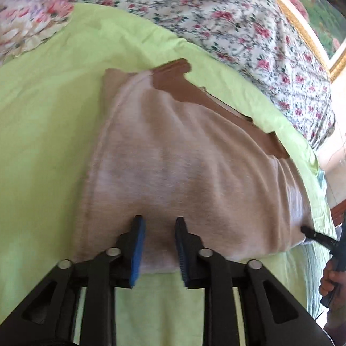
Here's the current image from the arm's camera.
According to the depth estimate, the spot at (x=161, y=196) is twelve centimetres from the camera.
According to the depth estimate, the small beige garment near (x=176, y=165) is thirteen centimetres from the camera.
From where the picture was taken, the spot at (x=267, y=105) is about forty-two centimetres away.
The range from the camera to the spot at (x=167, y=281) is eleven centimetres.
